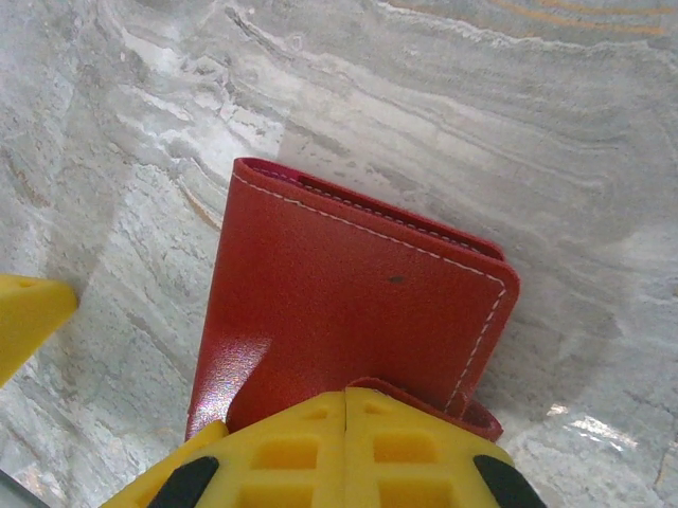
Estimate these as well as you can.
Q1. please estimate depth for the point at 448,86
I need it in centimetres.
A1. ~9.5 centimetres

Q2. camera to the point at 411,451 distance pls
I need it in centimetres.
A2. ~7.3 centimetres

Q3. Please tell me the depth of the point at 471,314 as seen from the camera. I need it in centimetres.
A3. ~8.7 centimetres

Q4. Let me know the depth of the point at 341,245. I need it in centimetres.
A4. ~9.4 centimetres

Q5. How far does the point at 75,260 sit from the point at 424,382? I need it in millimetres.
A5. ~150 millimetres

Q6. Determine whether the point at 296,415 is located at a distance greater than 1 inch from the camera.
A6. Yes

